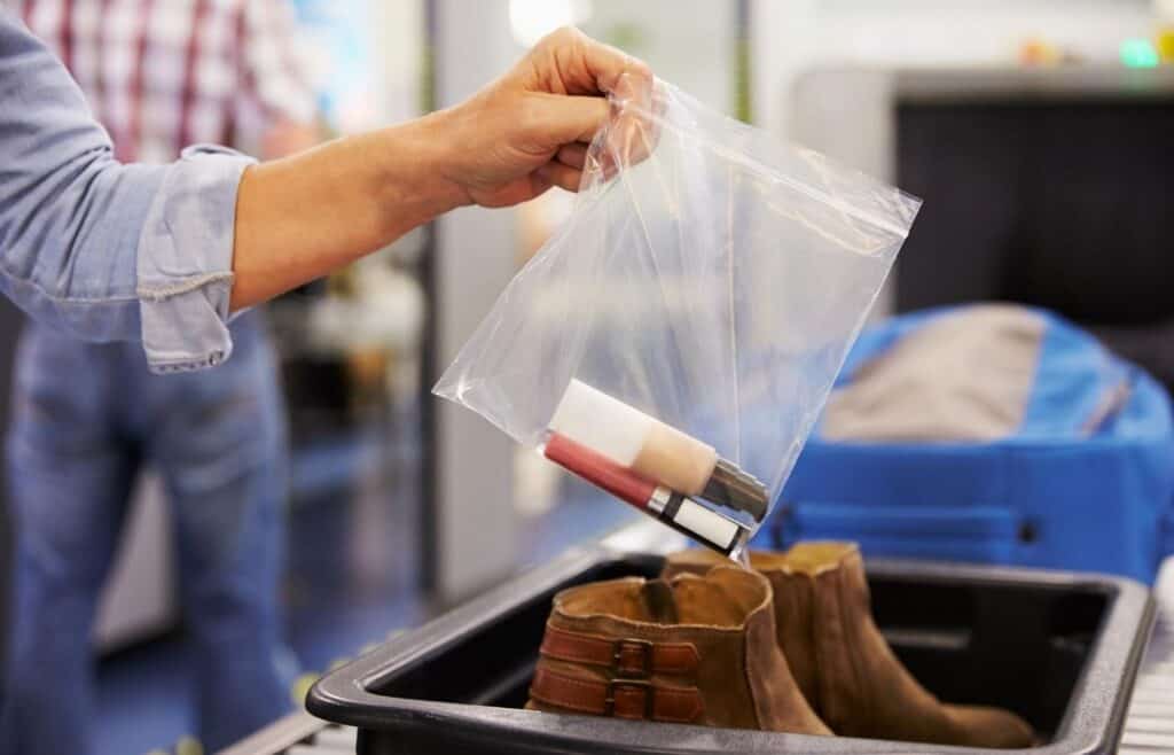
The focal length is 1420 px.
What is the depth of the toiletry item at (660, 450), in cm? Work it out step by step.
Edges: (558, 403), (769, 507)
True size ≈ 10.3 cm
Apparent size = sqrt((769 - 558)^2 + (507 - 403)^2) = 235 px
Distance from the camera = focal length * true size / apparent size = 1420 * 10.3 / 235 = 62.2 cm
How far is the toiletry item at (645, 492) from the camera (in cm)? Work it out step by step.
Edges: (544, 445), (745, 546)
True size ≈ 9.8 cm
Apparent size = sqrt((745 - 544)^2 + (546 - 445)^2) = 225 px
Distance from the camera = focal length * true size / apparent size = 1420 * 9.8 / 225 = 61.8 cm
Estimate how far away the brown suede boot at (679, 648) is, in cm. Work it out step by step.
Edges: (527, 705), (830, 730)
True size ≈ 13.6 cm
Apparent size = sqrt((830 - 527)^2 + (730 - 705)^2) = 304 px
Distance from the camera = focal length * true size / apparent size = 1420 * 13.6 / 304 = 63.5 cm
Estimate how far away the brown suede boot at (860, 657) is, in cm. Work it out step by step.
Edges: (751, 555), (1037, 743)
True size ≈ 18.6 cm
Apparent size = sqrt((1037 - 751)^2 + (743 - 555)^2) = 342 px
Distance from the camera = focal length * true size / apparent size = 1420 * 18.6 / 342 = 77.2 cm
